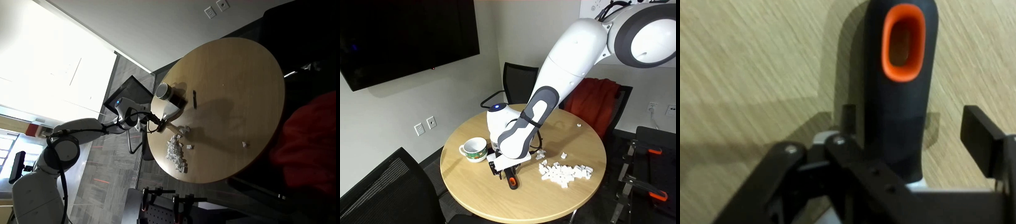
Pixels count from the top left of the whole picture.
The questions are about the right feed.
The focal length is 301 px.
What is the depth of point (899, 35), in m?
0.161
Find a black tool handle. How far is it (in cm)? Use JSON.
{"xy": [900, 108], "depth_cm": 16.1}
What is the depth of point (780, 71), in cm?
18.0
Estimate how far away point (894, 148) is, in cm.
16.7
